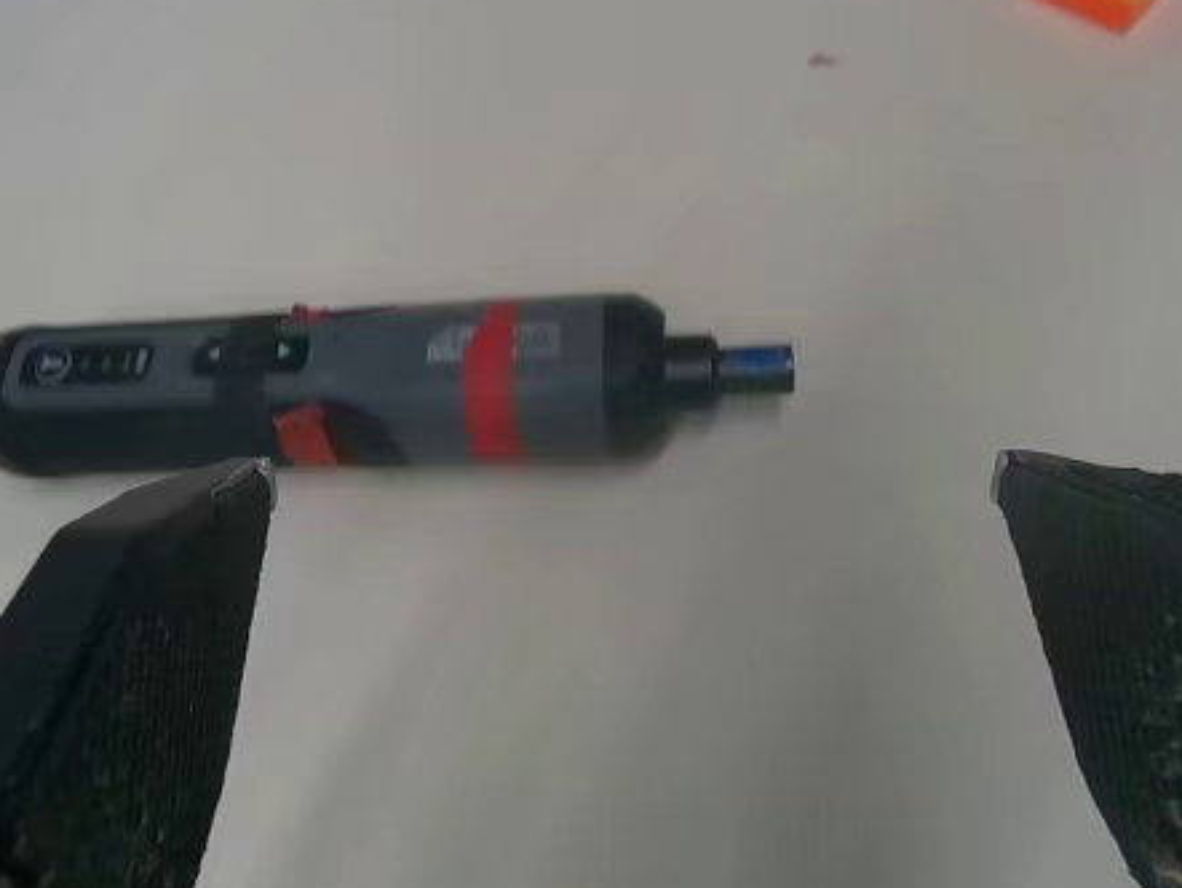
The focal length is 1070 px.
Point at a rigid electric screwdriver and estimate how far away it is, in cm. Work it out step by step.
Location: (546, 378)
Endpoints: (373, 307), (380, 462)
Span in the image = sqrt((380 - 373)^2 + (462 - 307)^2) = 155 px
Physical span: about 3.1 cm
Depth = focal length * physical span / span in the image = 1070 * 3.1 / 155 = 21.4 cm
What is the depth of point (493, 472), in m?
0.222
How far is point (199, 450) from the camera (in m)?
0.216
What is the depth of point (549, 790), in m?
0.180
